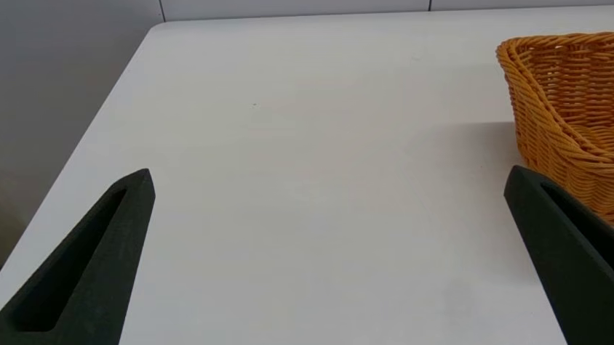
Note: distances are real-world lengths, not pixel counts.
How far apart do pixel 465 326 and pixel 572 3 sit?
0.59 m

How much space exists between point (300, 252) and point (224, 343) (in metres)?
0.09

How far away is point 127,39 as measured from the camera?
28.99 inches

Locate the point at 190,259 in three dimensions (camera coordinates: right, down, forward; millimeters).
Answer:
(-89, 67, 356)

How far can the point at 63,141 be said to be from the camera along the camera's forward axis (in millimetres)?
875

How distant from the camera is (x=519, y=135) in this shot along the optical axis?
17.01 inches

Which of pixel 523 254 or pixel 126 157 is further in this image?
pixel 126 157

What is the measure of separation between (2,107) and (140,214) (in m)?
0.89

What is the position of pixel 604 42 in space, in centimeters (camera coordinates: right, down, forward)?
(27.7, -12.1, 44.5)

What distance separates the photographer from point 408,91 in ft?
1.76

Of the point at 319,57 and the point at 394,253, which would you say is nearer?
the point at 394,253

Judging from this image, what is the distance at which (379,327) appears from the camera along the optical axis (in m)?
0.31

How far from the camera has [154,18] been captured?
71.2 cm

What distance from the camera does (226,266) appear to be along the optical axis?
0.35 meters

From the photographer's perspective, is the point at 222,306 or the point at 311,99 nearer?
the point at 222,306

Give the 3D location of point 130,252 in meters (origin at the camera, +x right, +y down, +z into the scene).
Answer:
(-0.038, 0.017, 0.100)

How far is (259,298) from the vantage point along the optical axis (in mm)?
328

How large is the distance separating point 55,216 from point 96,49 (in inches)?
17.35

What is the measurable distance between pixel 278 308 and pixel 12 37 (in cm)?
68.1

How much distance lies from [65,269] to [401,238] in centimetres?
30.9

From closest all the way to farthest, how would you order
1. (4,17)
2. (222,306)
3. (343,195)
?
(222,306) → (343,195) → (4,17)

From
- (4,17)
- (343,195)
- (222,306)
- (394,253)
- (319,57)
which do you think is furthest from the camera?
(4,17)

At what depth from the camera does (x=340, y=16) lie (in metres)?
0.70
